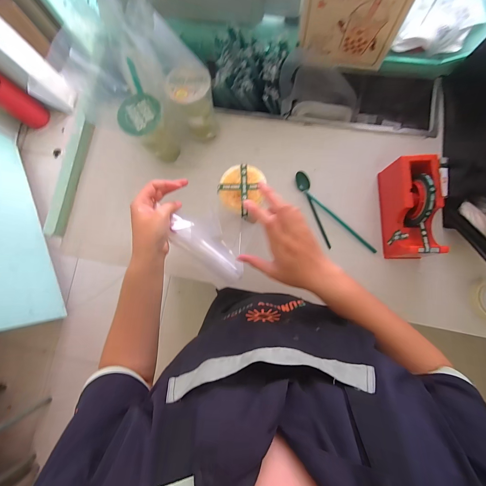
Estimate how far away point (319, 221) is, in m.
0.590
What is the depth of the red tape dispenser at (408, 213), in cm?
52.5
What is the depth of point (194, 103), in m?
0.522
